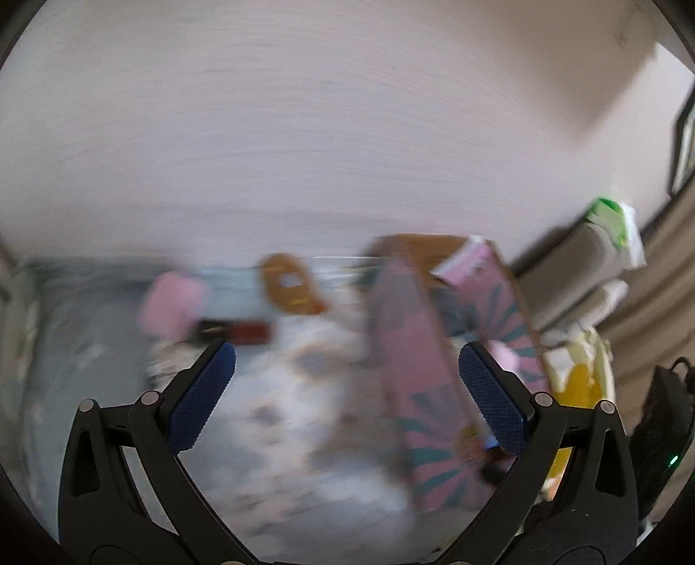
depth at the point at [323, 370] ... 11.1 inches
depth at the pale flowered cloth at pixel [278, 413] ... 9.3 inches
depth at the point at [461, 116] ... 7.3 inches
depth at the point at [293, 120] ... 6.4 inches
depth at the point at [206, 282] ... 10.9 inches
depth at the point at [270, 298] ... 11.5 inches
